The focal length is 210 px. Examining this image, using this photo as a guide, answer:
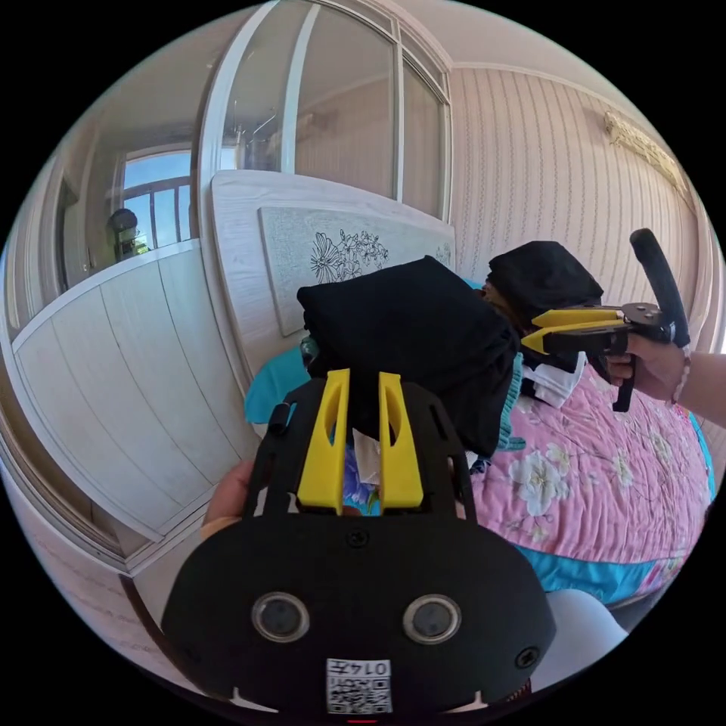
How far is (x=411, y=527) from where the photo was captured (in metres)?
0.048

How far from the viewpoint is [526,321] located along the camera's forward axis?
1.616 ft

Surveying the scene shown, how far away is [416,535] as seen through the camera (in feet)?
0.150

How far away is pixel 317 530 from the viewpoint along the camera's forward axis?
0.047 meters

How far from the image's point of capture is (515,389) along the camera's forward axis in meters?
0.386

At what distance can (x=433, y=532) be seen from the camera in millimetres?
46

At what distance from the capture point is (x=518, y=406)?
0.571 metres

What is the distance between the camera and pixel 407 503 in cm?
6.0

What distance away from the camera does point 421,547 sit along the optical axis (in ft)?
0.141
